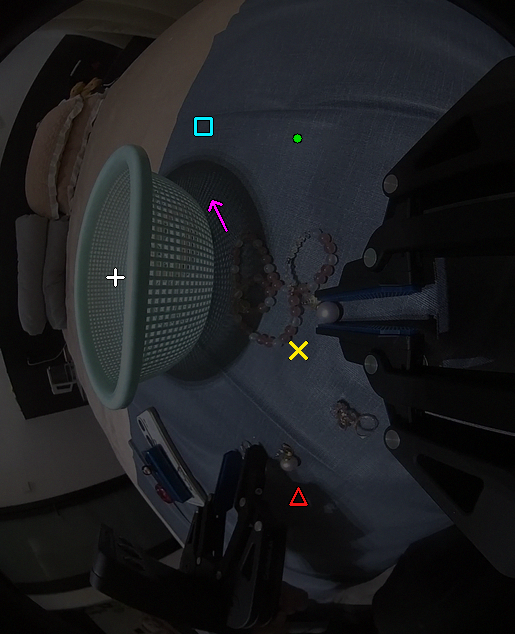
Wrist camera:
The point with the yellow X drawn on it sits 14.0 centimetres from the camera.
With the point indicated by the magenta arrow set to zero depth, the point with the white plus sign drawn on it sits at 7.4 centimetres.
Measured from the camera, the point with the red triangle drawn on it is 15.1 centimetres away.
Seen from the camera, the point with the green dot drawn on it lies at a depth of 12.1 centimetres.
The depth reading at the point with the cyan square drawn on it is 16.9 centimetres.
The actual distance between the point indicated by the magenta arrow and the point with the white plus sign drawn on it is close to 15.8 centimetres.
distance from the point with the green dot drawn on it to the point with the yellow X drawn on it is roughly 13.2 centimetres
